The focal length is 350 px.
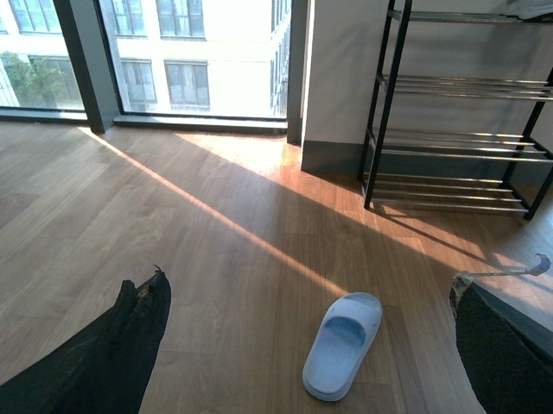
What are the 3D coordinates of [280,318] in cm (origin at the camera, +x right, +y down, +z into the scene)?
(0.8, 21.7, 69.6)

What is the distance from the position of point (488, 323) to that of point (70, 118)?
75.70 inches

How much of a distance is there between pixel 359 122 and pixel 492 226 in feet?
1.734

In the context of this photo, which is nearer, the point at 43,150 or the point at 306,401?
the point at 306,401

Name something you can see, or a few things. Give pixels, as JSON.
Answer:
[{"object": "tall window", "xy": [173, 52]}]

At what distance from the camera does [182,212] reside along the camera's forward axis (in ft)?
3.307

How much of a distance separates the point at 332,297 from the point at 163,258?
1.355 ft

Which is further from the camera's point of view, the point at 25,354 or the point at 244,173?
the point at 244,173

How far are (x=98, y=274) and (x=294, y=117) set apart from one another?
0.974 m

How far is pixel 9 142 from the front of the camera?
4.775 feet

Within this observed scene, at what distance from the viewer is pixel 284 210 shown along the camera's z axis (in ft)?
3.329

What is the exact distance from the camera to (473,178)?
49.32 inches

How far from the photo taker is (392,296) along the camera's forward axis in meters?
0.740

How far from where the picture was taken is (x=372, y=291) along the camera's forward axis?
75.4 centimetres

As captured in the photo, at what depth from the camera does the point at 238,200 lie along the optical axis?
1067 mm

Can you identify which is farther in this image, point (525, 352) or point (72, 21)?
point (72, 21)

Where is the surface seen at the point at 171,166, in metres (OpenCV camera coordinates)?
(-0.387, -0.169, 1.269)

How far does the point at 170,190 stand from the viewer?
1.119 meters
